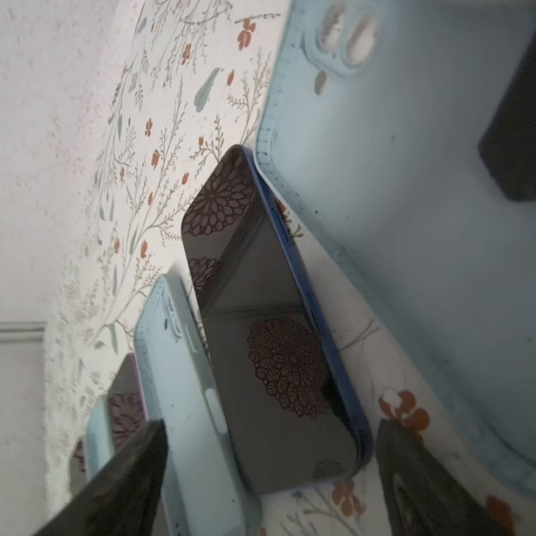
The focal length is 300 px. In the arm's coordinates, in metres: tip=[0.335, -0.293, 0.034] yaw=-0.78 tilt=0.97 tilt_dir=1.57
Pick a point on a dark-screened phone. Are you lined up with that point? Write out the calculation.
Dark-screened phone: at (267, 333)
Going straight down, the gripper lands at: (316, 420)
Error right in the image ≈ -0.026 m
Error up in the image ≈ 0.028 m
Image right, in the arm's axes = (cos(yaw), sin(yaw)) = (cos(-0.78), sin(-0.78)) = (0.711, -0.703)
Image up, in the arm's axes = (-sin(yaw), cos(yaw)) = (0.703, 0.711)
Move = error right × image right + error up × image up = -0.026 × (0.711, -0.703) + 0.028 × (0.703, 0.711) = (0.001, 0.038) m
Goal = tip + move = (0.335, -0.293) + (0.001, 0.038) = (0.336, -0.255) m
Length of the move = √(0.001² + 0.038²) = 0.038 m
Lined up (within 0.02 m)? 0.038 ≥ 0.02, so no
